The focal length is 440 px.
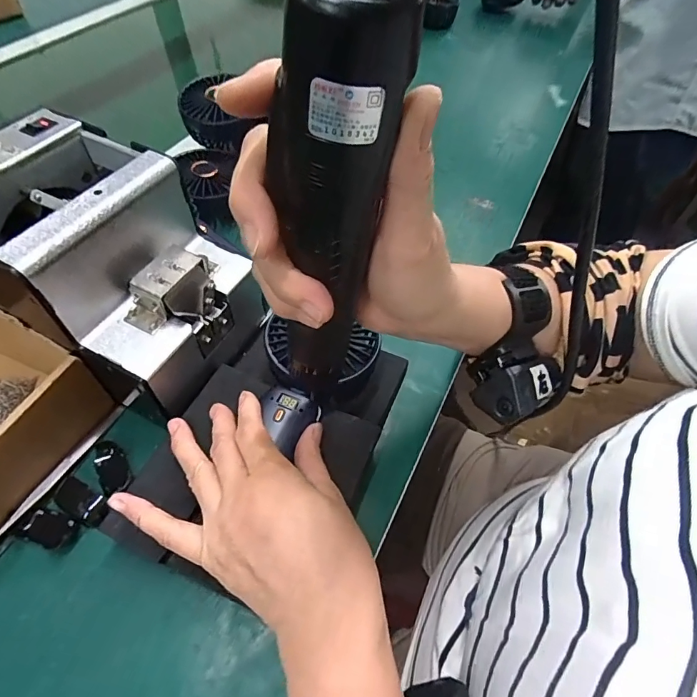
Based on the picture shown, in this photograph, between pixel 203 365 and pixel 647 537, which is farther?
pixel 203 365

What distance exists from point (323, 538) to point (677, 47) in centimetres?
76.2

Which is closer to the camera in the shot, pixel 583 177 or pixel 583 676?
pixel 583 676

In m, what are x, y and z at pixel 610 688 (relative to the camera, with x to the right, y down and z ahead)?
(0.105, 0.135, 0.172)

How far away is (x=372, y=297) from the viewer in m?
0.21

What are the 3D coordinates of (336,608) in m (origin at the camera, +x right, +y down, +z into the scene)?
(-0.006, 0.125, 0.208)

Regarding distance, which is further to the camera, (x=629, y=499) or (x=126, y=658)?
(x=126, y=658)

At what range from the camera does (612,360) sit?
31.0 cm

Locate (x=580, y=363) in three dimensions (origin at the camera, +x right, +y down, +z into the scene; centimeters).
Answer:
(16.3, 1.1, 30.5)

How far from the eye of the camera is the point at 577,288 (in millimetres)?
289

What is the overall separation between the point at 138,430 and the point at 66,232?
6.73 inches

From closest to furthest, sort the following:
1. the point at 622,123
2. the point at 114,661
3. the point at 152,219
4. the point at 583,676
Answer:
the point at 583,676 → the point at 114,661 → the point at 152,219 → the point at 622,123

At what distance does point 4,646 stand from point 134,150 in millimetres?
325

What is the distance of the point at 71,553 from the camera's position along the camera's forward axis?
0.946 ft

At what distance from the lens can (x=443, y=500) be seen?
1.611 feet

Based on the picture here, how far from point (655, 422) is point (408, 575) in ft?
2.18

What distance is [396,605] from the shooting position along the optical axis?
2.487 feet

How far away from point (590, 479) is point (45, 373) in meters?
0.41

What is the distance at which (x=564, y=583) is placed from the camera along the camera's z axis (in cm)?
23.2

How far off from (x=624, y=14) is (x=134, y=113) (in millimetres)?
780

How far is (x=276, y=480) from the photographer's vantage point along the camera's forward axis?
233 mm

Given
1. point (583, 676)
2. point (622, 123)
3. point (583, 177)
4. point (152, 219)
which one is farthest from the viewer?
point (583, 177)

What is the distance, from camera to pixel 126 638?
0.26 meters
